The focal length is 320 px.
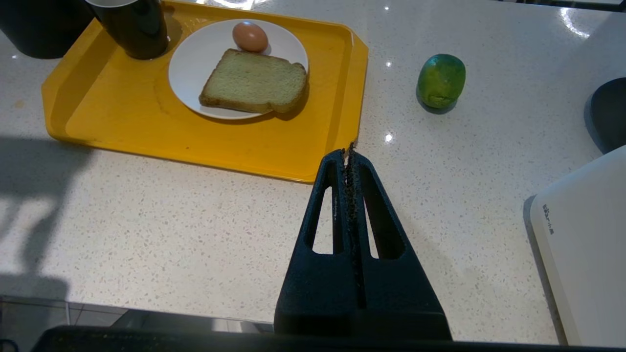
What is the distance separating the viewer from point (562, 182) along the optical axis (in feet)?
1.074

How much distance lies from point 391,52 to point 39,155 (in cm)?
52.3

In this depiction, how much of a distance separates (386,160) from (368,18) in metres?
0.290

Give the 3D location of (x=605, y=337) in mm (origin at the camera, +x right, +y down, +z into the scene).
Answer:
(257, 141, 272)

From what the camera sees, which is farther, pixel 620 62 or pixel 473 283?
pixel 620 62

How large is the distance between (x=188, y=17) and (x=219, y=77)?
0.182 metres

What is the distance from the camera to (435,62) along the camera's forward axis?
16.76 inches

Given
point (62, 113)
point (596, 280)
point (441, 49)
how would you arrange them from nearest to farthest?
point (596, 280) < point (62, 113) < point (441, 49)

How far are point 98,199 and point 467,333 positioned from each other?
0.449 metres

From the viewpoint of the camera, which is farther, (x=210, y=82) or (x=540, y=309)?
(x=210, y=82)

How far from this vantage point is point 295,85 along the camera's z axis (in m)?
0.425

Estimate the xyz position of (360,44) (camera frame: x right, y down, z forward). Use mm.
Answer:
(72, -205, 480)

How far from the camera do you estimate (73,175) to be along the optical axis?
389 millimetres

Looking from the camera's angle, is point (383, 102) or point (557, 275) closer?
point (557, 275)

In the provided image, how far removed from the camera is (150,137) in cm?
41.9

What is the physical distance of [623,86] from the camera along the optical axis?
0.483m

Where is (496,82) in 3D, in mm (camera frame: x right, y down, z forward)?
(291, -151, 492)

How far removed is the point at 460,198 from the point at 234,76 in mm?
347

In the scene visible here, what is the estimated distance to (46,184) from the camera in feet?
1.238

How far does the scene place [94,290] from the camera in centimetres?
33.2

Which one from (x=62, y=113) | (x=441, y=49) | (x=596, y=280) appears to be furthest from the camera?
(x=441, y=49)

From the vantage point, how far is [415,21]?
21.76 inches

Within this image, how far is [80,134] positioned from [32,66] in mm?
160
